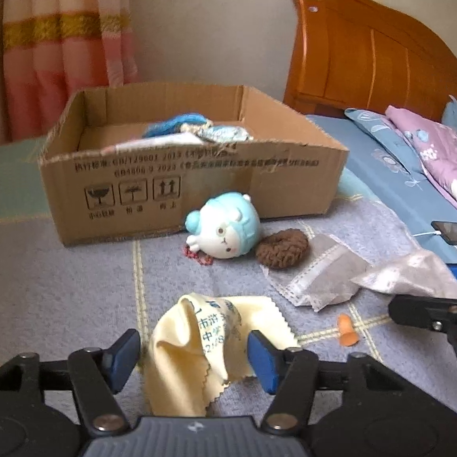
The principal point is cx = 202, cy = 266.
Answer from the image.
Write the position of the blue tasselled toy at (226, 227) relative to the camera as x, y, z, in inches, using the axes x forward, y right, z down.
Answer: (7.7, 0.8, -1.0)
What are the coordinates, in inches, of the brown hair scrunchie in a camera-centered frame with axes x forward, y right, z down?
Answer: (7.7, 2.4, -0.5)
